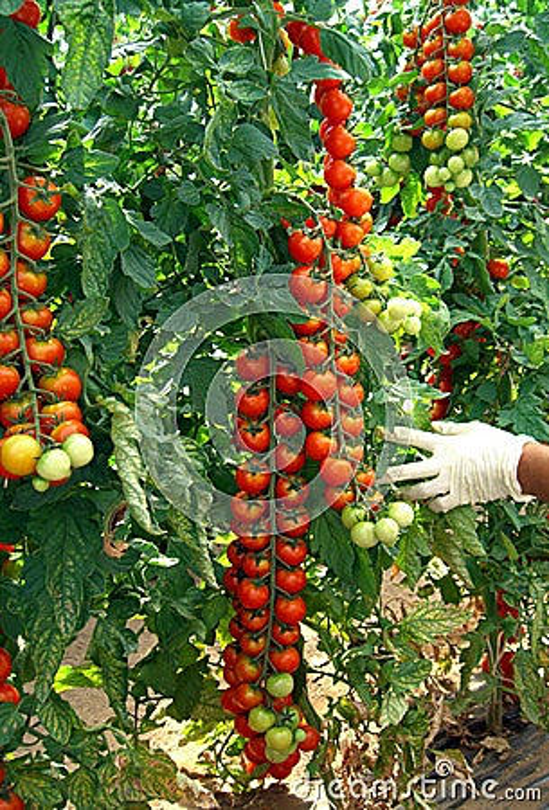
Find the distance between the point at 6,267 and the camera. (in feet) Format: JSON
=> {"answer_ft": 5.8}
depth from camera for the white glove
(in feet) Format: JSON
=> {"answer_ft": 8.1}
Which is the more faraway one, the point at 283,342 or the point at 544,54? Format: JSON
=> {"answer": "point at 544,54"}
